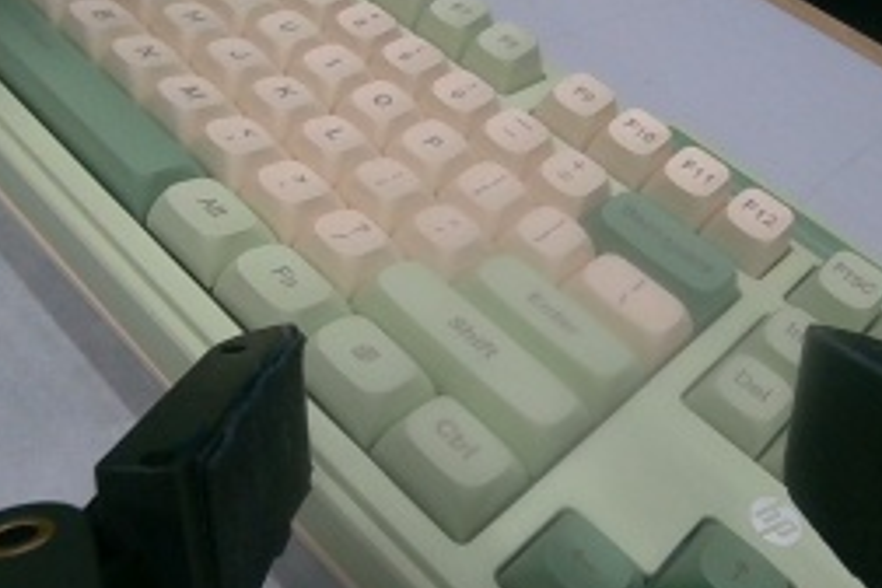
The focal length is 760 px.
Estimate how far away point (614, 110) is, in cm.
20.5
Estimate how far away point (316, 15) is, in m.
0.210
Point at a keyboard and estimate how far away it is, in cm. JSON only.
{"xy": [264, 124], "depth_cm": 18.0}
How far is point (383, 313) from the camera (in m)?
0.148
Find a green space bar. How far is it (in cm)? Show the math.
Pixel: (96, 117)
Edges: (15, 89), (64, 40)
Size in the image = √((64 − 15)² + (89 − 40)²) = 69 px
Actual size ≈ 1.6 cm
Distance from the camera = focal length × actual size / size in the image = 760 × 1.6 / 69 = 17.6 cm
